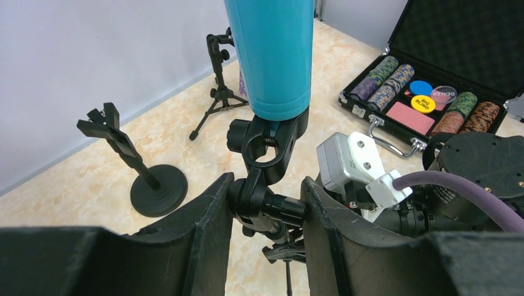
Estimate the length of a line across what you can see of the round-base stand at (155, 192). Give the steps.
True size ~ 10.7 cm
Edge pixels: (135, 208), (182, 172)
Size in the image = sqrt((182 - 135)**2 + (208 - 172)**2) = 59 px
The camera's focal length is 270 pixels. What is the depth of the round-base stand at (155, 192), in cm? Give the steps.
Distance = focal length * true size / size in the image = 270 * 10.7 / 59 = 49.0 cm
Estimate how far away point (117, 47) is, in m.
0.553
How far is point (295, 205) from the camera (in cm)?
9.9
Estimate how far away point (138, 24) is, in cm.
55.5
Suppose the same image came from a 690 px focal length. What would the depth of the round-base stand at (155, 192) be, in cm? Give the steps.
Distance = focal length * true size / size in the image = 690 * 10.7 / 59 = 125.1 cm
